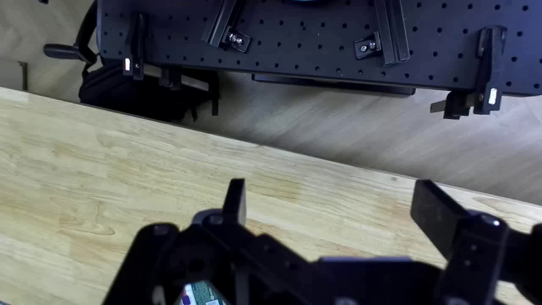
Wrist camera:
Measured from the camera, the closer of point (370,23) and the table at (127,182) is point (370,23).
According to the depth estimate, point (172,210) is 24.0 inches from the camera.
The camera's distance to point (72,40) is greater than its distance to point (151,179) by 34.0 inches.
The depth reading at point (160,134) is 23.7 inches.
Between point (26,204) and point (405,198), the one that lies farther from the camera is point (26,204).
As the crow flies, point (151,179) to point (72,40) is 50.0 inches.
